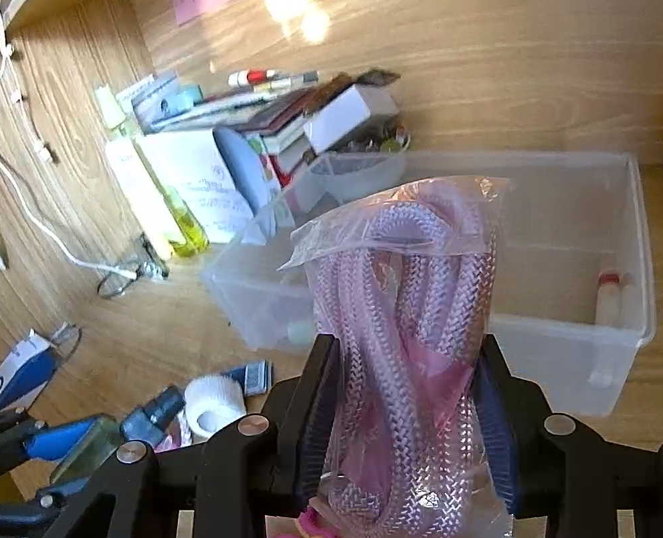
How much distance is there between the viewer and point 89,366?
0.37 m

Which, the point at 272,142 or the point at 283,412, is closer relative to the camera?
the point at 283,412

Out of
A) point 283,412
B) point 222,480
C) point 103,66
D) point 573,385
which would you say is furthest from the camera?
point 103,66

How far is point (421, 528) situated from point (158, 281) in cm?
42.5

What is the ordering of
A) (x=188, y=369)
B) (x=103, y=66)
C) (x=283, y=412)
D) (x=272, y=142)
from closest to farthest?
(x=283, y=412), (x=188, y=369), (x=272, y=142), (x=103, y=66)

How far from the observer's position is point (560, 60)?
30.0cm

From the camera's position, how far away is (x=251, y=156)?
39.0 centimetres

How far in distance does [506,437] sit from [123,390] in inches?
13.48

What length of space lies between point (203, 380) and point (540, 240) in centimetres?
26.3

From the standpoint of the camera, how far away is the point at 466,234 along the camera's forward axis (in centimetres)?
10.7

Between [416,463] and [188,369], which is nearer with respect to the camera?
[416,463]

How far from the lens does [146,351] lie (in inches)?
14.02

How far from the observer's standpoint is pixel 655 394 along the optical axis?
0.543ft

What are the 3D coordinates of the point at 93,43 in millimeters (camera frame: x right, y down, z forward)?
(-338, -291, 431)

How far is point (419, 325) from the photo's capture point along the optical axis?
106 millimetres

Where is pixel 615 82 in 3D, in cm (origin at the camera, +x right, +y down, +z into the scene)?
(25.5, -17.2, 28.4)

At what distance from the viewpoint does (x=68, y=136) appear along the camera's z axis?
17.12 inches

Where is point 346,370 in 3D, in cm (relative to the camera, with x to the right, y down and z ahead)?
(0.4, 2.8, 11.1)

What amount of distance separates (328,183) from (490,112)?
0.18 m

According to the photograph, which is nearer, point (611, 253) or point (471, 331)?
point (471, 331)

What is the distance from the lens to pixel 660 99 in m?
0.27

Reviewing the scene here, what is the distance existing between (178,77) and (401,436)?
578mm

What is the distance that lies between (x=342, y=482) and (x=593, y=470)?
6.9cm
